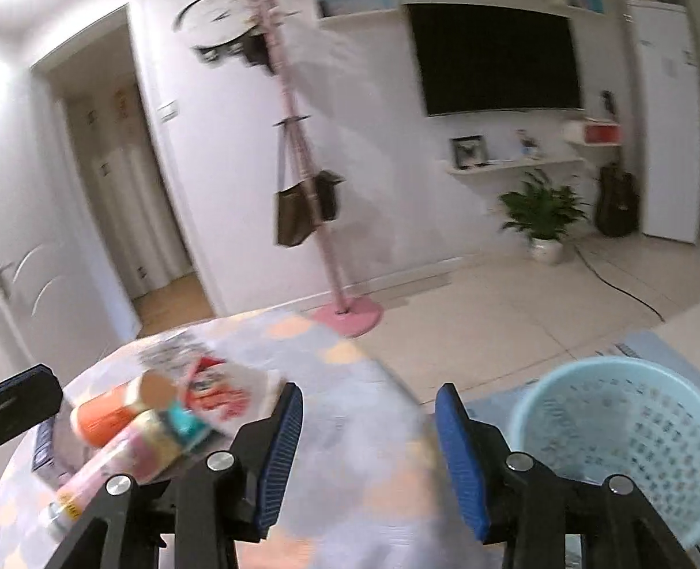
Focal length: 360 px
Input: Tell me how far into the scene the spot at pixel (382,297) sits, measured from the camera.
Output: 1.9 m
Input: camera to the spot at pixel (268,272) distance pls
Output: 1.9 m
Input: What is the depth value of the spot at pixel (293,120)?
Output: 1.4 m
Input: What is the depth value of the spot at pixel (603,70)?
Output: 1.6 m
Input: What distance separates the spot at pixel (479,246) from the camera?
Output: 2.0 m
